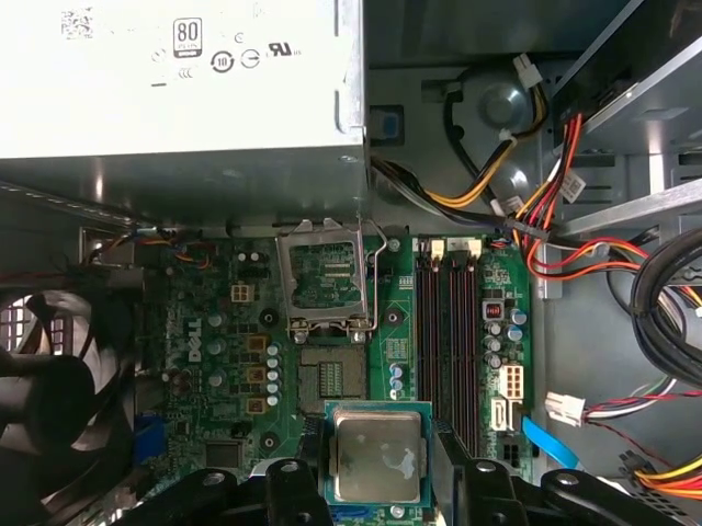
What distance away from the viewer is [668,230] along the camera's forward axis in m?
0.200

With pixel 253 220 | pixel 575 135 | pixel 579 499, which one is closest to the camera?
pixel 579 499

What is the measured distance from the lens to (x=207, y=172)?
0.149 metres

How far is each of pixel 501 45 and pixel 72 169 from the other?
22.7 centimetres

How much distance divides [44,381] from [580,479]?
0.590 feet

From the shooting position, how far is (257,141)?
0.124 m

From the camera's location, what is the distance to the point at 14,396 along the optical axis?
0.153 m

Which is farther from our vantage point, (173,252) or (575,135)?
(173,252)

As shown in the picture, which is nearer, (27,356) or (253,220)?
(27,356)

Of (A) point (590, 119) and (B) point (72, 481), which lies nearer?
(B) point (72, 481)

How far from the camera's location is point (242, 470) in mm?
261

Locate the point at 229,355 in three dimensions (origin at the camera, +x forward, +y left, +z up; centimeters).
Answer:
(26.4, 7.4, -5.3)

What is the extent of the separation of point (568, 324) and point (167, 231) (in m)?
0.254

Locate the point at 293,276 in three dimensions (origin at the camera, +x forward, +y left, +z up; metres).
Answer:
(0.252, 0.033, -0.004)

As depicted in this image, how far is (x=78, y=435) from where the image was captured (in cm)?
17.7

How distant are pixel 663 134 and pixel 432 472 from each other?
0.690 feet

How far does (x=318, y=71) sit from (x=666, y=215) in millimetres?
139

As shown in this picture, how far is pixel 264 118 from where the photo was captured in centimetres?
12.4

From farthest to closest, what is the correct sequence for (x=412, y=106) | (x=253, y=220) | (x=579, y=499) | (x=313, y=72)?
1. (x=412, y=106)
2. (x=253, y=220)
3. (x=313, y=72)
4. (x=579, y=499)

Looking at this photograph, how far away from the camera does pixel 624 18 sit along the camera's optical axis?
18.4 centimetres

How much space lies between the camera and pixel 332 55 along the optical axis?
0.123 meters

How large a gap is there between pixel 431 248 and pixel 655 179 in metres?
0.144

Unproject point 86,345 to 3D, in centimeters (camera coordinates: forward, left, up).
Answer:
(19.8, 12.2, -3.5)
